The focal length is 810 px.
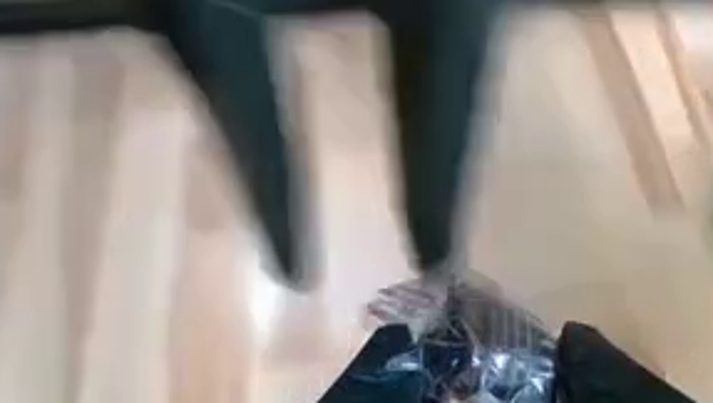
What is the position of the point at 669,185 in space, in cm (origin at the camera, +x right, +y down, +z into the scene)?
(19.8, -1.0, 49.5)

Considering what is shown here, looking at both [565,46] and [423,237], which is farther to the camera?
[565,46]

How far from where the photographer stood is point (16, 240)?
49.5 centimetres

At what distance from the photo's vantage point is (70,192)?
51.6cm

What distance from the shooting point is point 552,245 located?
1.545ft

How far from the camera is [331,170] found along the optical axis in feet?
1.698

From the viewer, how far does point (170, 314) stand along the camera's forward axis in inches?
17.93

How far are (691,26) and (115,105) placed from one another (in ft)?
1.376

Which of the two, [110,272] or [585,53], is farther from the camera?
[585,53]

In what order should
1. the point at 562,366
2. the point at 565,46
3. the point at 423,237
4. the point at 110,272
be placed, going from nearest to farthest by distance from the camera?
the point at 562,366 < the point at 423,237 < the point at 110,272 < the point at 565,46

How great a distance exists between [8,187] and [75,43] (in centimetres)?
13.6

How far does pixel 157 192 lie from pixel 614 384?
0.455 meters

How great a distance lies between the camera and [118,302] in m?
0.462

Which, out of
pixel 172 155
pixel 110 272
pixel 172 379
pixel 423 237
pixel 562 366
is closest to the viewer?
pixel 562 366

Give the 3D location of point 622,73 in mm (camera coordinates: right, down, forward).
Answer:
(189, -90, 562)

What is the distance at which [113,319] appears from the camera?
45.5cm

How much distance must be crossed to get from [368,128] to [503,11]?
0.401m

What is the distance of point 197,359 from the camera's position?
0.436 metres

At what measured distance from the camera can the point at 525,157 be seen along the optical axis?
1.690ft

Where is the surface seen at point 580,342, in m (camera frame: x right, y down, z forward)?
(0.028, 0.017, 0.097)

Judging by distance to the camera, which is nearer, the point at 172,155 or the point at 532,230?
the point at 532,230

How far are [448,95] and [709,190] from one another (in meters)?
0.411

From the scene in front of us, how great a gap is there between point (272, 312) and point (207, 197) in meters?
0.095
